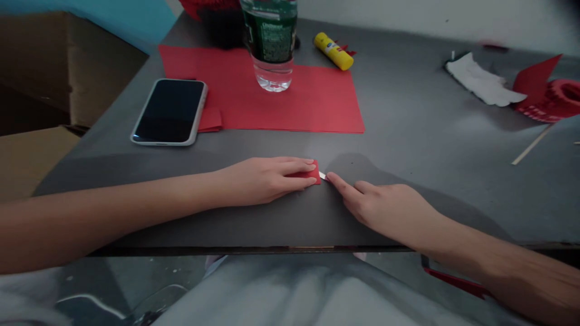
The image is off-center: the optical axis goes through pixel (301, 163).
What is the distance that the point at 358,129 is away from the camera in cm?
25.6

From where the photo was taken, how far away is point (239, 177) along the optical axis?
0.15 meters

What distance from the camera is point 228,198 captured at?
5.73 inches

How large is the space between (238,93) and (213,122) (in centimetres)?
8.7

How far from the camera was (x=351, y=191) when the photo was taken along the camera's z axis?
0.565ft

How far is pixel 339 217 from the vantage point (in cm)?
19.2

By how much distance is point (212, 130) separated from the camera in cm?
21.8

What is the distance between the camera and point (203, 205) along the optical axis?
0.14 m

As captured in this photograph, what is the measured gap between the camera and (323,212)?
0.19m

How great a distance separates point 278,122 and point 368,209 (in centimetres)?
20.8

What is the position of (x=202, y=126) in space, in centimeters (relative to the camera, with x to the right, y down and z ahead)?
(-15.0, -7.5, 21.6)

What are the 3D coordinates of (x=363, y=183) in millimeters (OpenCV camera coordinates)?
(81, 33, 184)

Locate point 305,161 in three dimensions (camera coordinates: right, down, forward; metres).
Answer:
(0.007, -0.004, 0.208)

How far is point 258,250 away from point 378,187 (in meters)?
0.18

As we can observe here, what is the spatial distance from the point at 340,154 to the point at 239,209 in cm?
18.1

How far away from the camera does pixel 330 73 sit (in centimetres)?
30.6
